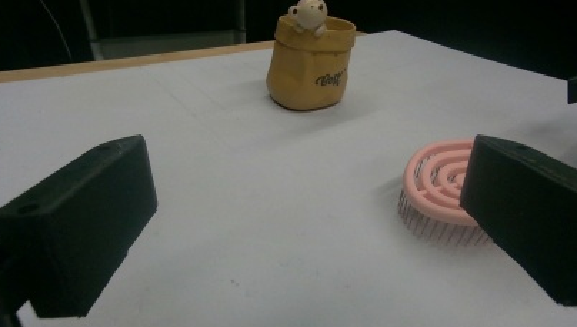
Query: Need to know the nearer one: the spot at (194, 256) or the spot at (347, 109).
Result: spot at (194, 256)
Query: Need to know the nearer one: the spot at (257, 270) or the spot at (476, 19).
Result: spot at (257, 270)
Query: Need to know the nearer one: the spot at (430, 166) or the spot at (499, 294).
Result: spot at (499, 294)
